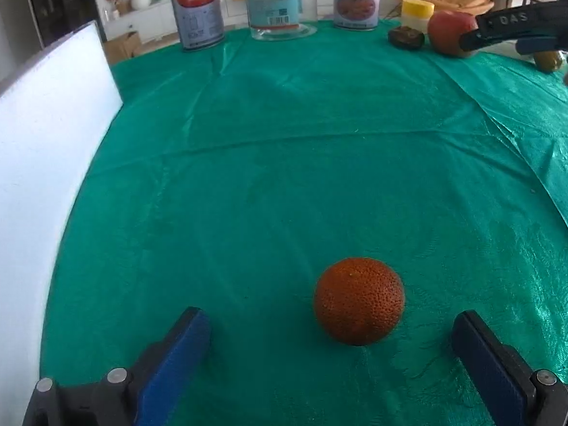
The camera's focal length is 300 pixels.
If the orange at pixel (x=359, y=301) slid into the apple, which way would the apple get knocked from the camera's view, left or right?
right
If this photo were converted to a disparity image with closer points shown lighter, which would be lighter, the orange at pixel (x=359, y=301) or the apple?
the orange
Which side of the image has the apple in it, left or right?
right
